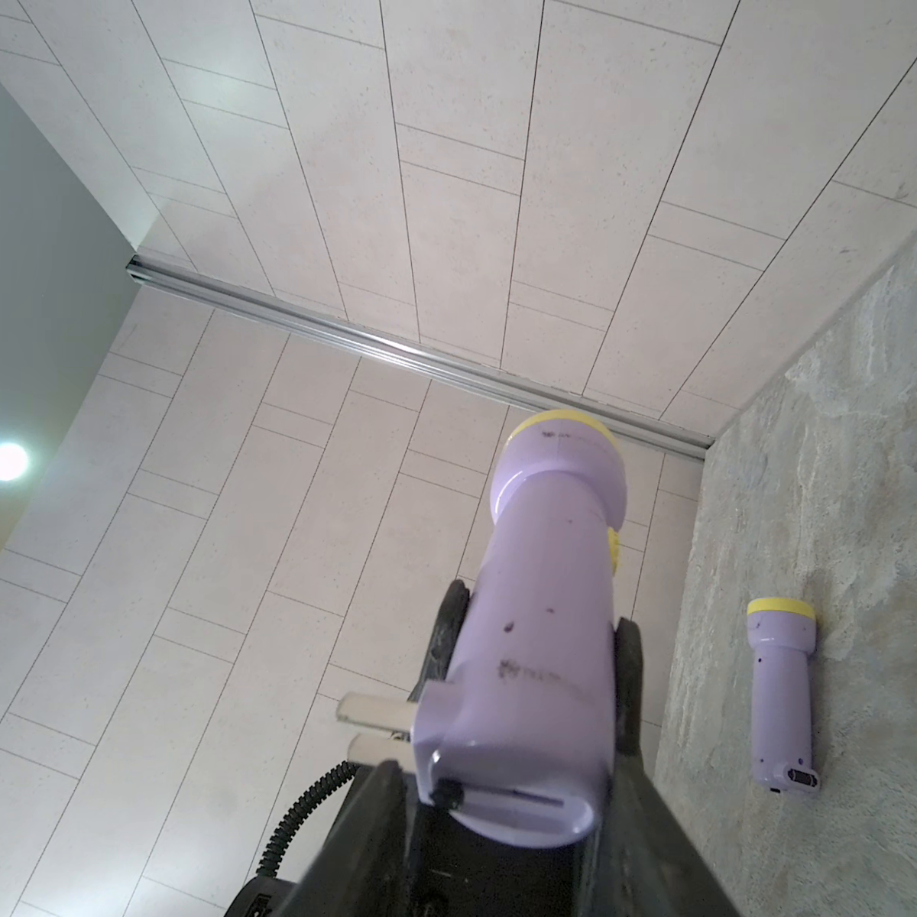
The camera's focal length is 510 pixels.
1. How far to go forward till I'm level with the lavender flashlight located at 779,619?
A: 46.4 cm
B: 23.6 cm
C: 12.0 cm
B
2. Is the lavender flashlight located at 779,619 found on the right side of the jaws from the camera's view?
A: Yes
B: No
A
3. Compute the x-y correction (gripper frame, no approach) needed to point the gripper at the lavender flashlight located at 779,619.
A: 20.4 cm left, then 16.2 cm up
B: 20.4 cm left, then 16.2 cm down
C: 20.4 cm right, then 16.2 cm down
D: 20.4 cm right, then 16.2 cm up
C
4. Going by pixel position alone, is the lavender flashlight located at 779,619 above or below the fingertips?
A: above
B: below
A
